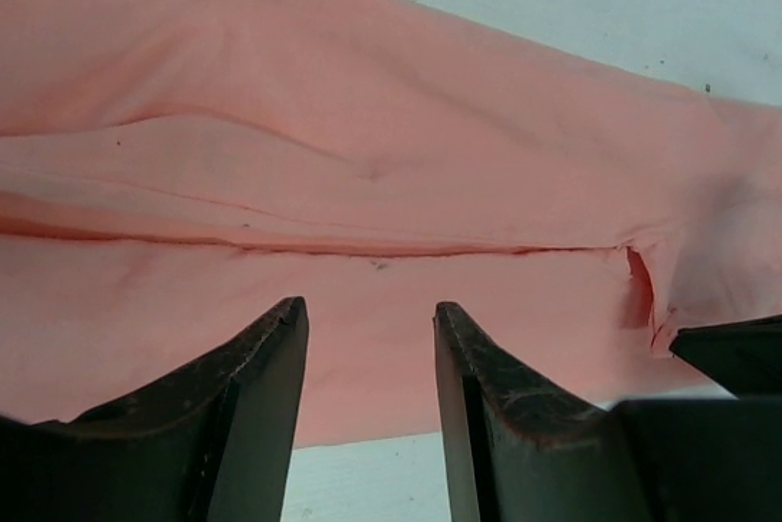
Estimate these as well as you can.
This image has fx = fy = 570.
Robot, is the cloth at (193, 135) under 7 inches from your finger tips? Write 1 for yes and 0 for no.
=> 1
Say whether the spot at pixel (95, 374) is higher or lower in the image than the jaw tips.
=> lower
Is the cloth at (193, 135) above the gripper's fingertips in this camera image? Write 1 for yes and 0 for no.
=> 1
